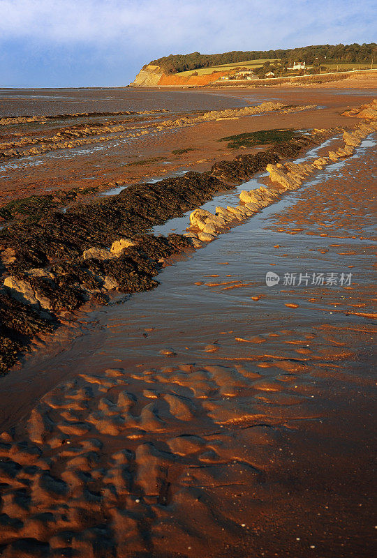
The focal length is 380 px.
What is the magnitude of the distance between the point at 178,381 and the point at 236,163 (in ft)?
41.2

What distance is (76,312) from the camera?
5.45 meters

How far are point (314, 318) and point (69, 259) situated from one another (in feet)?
14.6

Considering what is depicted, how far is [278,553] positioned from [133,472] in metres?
1.15

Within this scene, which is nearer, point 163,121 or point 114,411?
point 114,411

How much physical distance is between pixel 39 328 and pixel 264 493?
3.45 meters

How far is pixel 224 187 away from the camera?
42.0 ft

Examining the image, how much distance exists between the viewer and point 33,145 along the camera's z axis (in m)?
21.7

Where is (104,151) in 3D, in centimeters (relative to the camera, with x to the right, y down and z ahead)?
(-435, -662, 1986)

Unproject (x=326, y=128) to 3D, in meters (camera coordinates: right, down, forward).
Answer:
(8.75, -9.55, 24.39)

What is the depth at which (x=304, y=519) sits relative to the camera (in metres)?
2.46

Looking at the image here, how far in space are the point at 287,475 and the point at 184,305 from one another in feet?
9.77

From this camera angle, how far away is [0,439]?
3.37m

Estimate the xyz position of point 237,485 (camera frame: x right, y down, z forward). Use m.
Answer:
(0.35, 1.47, 2.72)

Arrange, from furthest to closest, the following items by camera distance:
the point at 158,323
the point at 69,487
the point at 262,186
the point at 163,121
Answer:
the point at 163,121
the point at 262,186
the point at 158,323
the point at 69,487

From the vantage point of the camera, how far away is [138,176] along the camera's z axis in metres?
14.0

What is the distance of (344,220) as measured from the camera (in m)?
8.82

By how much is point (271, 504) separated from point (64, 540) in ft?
4.50

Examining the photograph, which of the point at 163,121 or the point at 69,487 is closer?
the point at 69,487

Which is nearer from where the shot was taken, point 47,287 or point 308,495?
point 308,495

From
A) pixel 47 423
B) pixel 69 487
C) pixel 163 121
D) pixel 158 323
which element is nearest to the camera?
pixel 69 487

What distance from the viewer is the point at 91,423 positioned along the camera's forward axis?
11.4 ft

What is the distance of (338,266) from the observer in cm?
632
